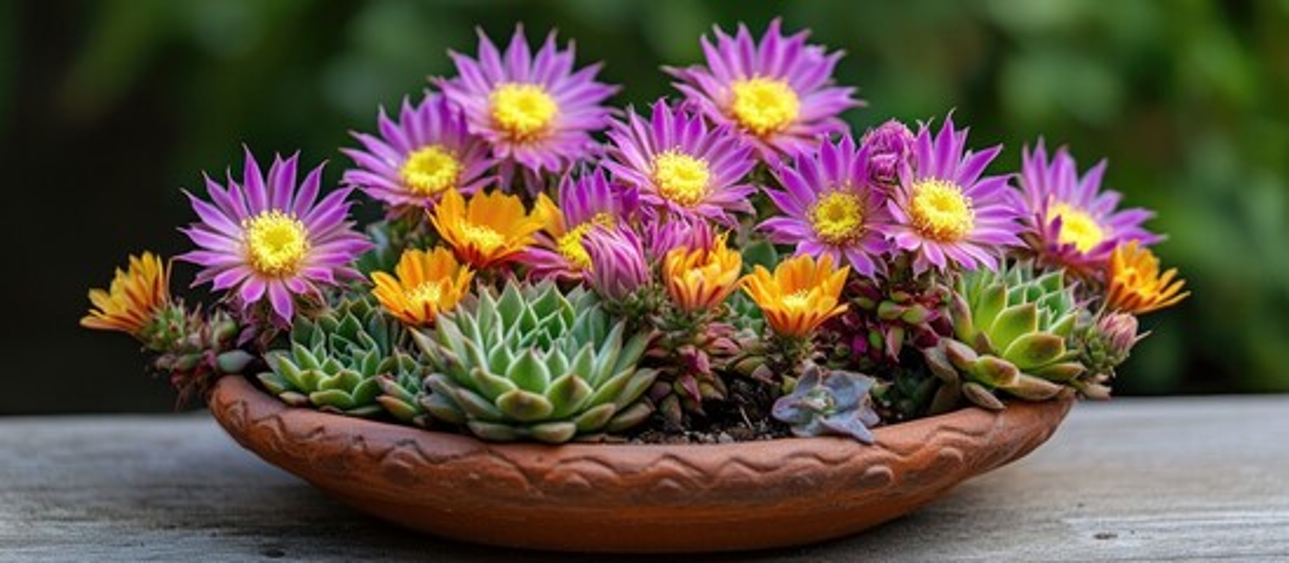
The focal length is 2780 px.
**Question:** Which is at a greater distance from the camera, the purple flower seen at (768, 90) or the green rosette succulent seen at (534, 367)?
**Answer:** The purple flower

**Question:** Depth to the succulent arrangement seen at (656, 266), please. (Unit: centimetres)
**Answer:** About 82.2cm

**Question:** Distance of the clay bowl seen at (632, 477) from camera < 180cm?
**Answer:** Yes

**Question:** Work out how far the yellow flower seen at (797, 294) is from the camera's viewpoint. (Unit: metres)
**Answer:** About 0.828m

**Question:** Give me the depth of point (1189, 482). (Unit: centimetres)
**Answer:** About 95.7cm

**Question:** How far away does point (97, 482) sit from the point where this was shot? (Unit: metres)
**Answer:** About 0.943m

